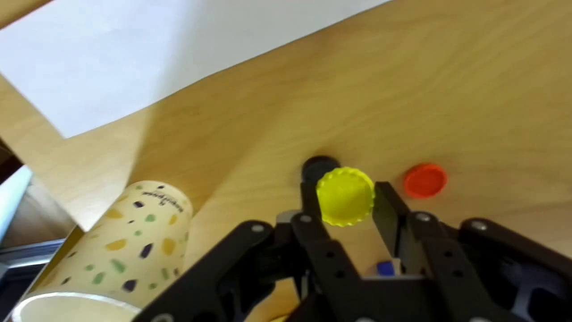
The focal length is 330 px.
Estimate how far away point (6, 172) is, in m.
1.074
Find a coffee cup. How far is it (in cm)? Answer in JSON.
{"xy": [129, 241], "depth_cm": 21.2}
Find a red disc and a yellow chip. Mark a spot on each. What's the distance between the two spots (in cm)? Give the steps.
Red disc: at (425, 180), depth ≈ 24.7 cm
Yellow chip: at (345, 196), depth ≈ 16.6 cm
Offset across the image ≈ 7.4 cm
Depth offset = 24.7 - 16.6 = 8.1 cm
Distance = √(offset across the image² + depth offset²) = √(7.4² + 8.1²) = 11.0 cm
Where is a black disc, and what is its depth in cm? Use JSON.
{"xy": [317, 167], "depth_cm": 23.9}
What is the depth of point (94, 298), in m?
0.174
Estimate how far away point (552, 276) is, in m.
0.095
